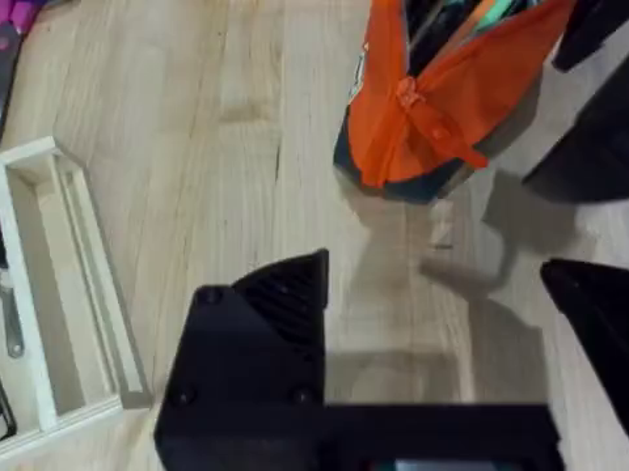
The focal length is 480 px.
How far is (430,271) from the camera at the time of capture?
315 millimetres

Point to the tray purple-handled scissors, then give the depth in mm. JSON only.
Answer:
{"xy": [3, 52], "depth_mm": 388}

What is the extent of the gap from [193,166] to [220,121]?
1.67 inches

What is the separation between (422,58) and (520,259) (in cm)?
15.5

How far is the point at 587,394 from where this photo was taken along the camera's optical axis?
0.28 meters

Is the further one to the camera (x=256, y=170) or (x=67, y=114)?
(x=67, y=114)

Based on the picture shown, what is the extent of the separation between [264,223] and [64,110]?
0.609ft

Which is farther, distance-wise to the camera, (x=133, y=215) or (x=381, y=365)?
(x=133, y=215)

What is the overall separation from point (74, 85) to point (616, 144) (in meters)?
0.38

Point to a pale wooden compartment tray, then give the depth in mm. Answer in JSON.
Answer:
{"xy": [26, 301], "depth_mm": 281}

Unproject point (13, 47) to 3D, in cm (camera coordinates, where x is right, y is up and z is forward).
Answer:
(-24.0, 15.0, 39.1)

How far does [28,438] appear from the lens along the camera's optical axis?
10.00 inches

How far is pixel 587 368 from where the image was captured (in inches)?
11.32

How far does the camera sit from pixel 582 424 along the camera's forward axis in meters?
0.28

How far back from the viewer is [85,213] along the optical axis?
0.33 meters

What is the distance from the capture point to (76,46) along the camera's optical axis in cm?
39.8

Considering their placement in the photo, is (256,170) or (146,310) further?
(256,170)

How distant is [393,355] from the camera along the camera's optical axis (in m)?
0.30

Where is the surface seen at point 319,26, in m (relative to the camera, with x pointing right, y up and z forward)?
(0.004, 0.170, 0.390)
